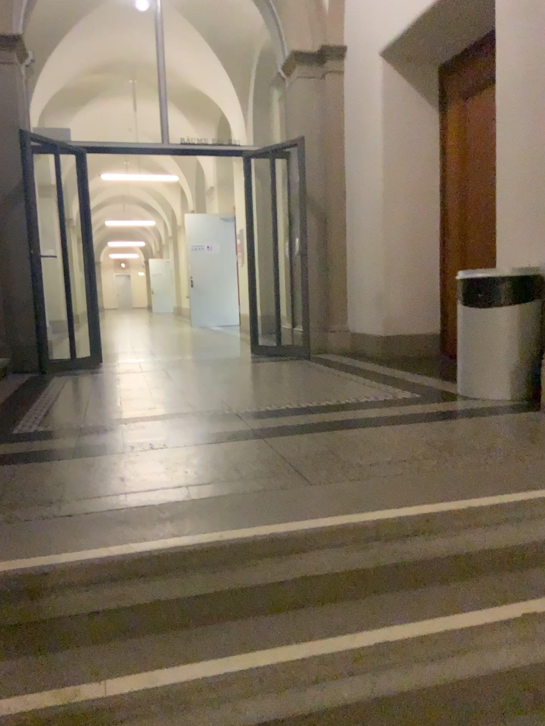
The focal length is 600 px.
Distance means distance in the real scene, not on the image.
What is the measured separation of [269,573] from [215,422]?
4.50ft

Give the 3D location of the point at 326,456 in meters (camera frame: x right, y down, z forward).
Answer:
(0.21, 0.39, 2.29)

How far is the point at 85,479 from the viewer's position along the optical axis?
210 cm

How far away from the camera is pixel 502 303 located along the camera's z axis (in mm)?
3256

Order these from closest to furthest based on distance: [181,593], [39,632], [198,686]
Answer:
[198,686], [39,632], [181,593]

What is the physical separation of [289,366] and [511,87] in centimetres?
245

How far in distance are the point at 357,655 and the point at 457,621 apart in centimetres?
25

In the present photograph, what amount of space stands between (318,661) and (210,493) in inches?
27.0

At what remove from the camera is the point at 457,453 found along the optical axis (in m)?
2.26

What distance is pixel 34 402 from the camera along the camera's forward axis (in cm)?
371

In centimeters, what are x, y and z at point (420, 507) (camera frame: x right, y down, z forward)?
(42, 44, 171)

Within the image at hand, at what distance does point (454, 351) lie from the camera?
11.6ft

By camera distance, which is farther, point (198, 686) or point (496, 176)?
point (496, 176)

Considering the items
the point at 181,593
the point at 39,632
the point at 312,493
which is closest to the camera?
the point at 39,632

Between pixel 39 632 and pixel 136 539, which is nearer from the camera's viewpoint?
pixel 39 632

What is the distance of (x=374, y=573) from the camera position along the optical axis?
5.50 ft

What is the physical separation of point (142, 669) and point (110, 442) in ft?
4.74

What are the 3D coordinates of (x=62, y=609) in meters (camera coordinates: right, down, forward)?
(-0.52, 0.64, 1.50)

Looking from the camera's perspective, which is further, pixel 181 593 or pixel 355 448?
pixel 355 448

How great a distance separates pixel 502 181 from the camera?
11.9ft

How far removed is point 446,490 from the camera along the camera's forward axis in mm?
1864

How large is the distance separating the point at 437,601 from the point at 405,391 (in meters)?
2.11

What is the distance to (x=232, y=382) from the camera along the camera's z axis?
161 inches
